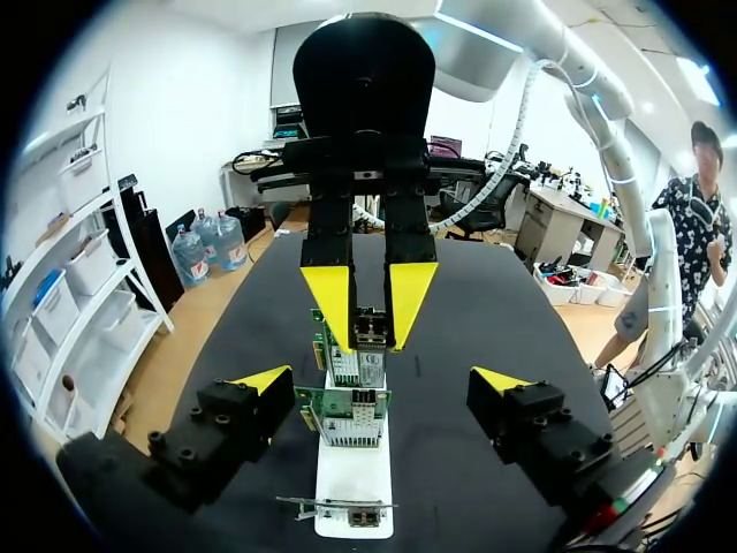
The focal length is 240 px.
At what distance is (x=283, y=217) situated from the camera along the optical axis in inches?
49.57

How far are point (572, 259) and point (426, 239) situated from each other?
7.696 ft

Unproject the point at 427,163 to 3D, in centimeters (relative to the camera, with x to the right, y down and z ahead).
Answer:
(3.0, -7.3, 13.5)

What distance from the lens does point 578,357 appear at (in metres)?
0.329

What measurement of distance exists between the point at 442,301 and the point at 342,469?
0.338 m

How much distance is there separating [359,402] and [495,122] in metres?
3.187

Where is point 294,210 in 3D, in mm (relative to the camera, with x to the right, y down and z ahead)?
(-1089, -909, 2855)

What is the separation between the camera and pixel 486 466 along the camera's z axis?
207 mm

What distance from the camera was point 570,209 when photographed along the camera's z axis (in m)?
1.444

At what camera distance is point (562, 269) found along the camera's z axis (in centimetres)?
158.6

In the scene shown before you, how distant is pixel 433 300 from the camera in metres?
0.450

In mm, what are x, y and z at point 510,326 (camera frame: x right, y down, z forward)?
(243, 83, 398)

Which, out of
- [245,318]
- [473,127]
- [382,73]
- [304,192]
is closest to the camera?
[382,73]

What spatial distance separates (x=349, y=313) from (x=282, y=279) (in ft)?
1.293

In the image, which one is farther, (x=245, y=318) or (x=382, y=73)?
(x=245, y=318)

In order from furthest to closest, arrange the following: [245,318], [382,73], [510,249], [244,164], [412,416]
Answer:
1. [244,164]
2. [510,249]
3. [245,318]
4. [412,416]
5. [382,73]

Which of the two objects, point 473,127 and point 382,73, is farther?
point 473,127

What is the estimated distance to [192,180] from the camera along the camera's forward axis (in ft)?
5.519

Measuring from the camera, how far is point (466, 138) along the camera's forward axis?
237.1 cm

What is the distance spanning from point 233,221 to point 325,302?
1.923 m

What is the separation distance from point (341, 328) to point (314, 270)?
3.4 centimetres

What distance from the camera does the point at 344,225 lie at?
0.133 m

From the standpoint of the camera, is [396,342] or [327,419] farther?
[327,419]
